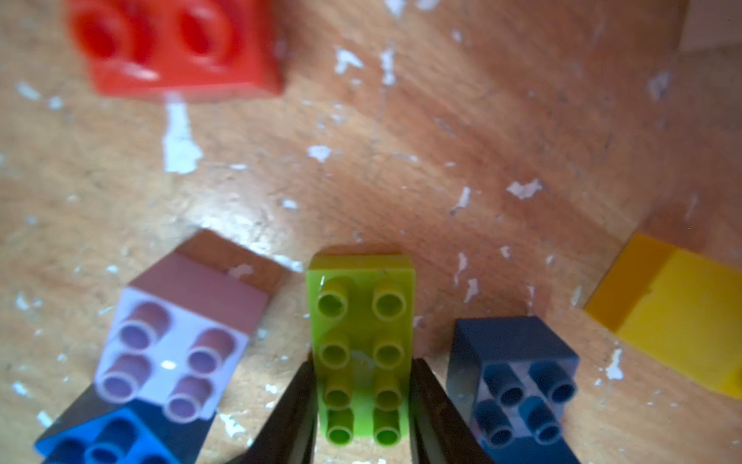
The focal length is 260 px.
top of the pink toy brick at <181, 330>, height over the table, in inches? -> 0.9
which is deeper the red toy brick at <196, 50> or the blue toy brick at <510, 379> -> blue toy brick
